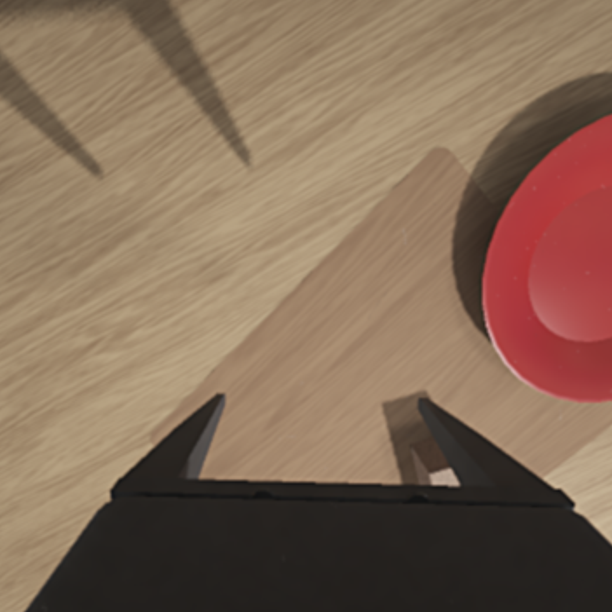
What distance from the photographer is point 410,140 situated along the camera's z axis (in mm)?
220

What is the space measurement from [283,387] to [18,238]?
0.180m

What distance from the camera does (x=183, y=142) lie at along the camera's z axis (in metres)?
0.209

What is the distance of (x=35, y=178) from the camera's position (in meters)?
0.205

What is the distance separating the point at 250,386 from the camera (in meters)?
0.239

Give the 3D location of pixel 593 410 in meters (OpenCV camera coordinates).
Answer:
(0.205, 0.076, 0.265)

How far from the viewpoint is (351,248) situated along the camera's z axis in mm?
228

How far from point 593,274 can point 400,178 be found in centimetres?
13.8

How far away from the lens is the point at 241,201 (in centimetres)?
21.7

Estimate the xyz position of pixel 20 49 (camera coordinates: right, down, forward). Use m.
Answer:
(-0.146, -0.129, 0.194)

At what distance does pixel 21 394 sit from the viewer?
0.743 feet

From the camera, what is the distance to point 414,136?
0.720ft

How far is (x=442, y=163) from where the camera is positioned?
22.3 cm

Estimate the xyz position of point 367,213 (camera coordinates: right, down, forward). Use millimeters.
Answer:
(36, -53, 225)
